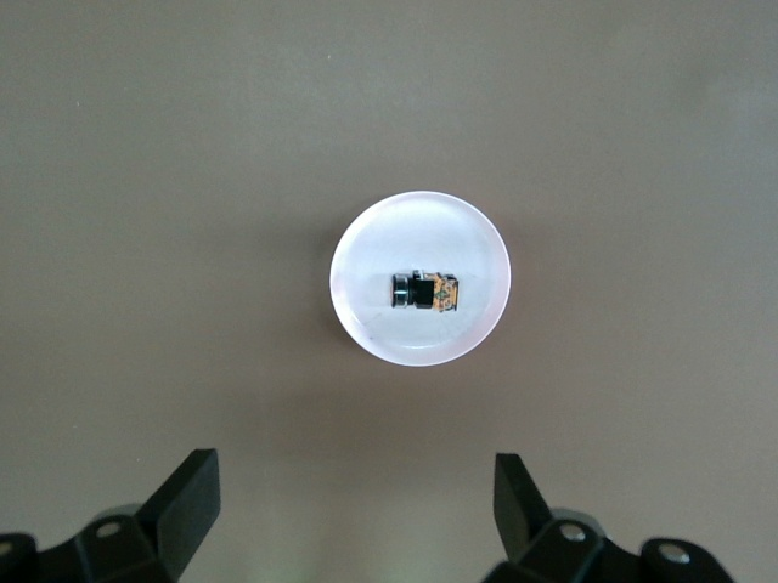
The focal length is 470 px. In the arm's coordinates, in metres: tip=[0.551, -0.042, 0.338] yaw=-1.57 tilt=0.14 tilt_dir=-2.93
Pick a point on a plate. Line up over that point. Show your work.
Plate: pixel (428, 231)
Going straight down, the gripper lands at: (368, 269)
Gap right in the image ≈ 0.063 m
Gap up in the image ≈ 0.038 m
Image right, in the arm's axes = (cos(yaw), sin(yaw)) = (cos(-1.57), sin(-1.57)) = (0.001, -1.000)
Image up, in the arm's axes = (-sin(yaw), cos(yaw)) = (1.000, 0.001)
Move = gap right × image right + gap up × image up = 0.063 × (0.001, -1.000) + 0.038 × (1.000, 0.001) = (0.038, -0.063) m
Target = tip + move = (0.551, -0.042) + (0.038, -0.063) = (0.589, -0.105) m
Distance to move = √(0.038² + (-0.063)²) = 0.074 m
Already lined up (within 0.02 m)? 0.074 ≥ 0.02, so no
